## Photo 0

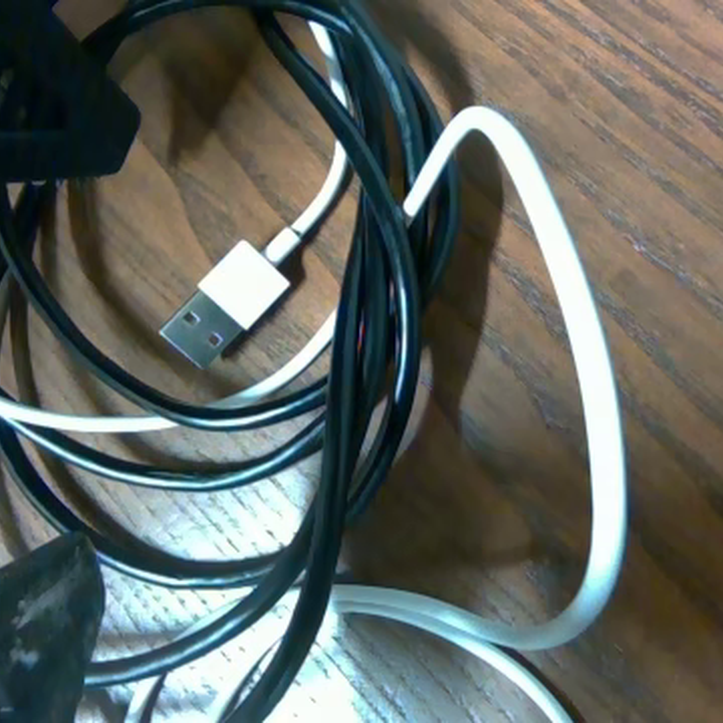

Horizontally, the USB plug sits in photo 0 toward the left.
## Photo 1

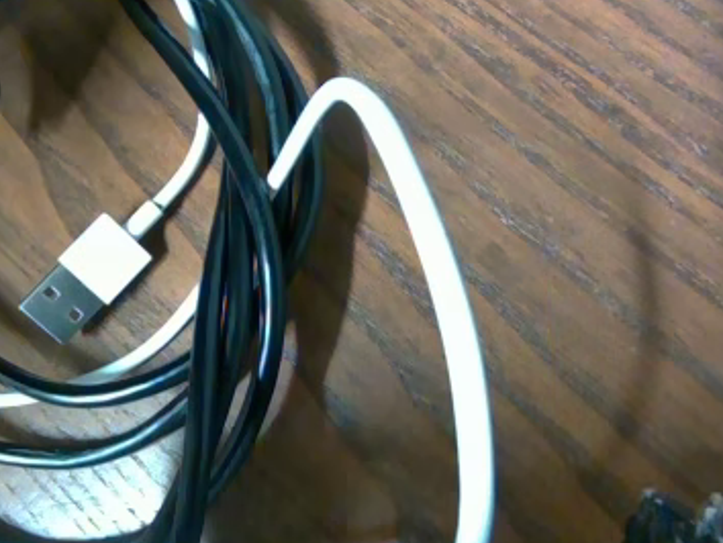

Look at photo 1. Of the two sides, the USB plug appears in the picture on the left.
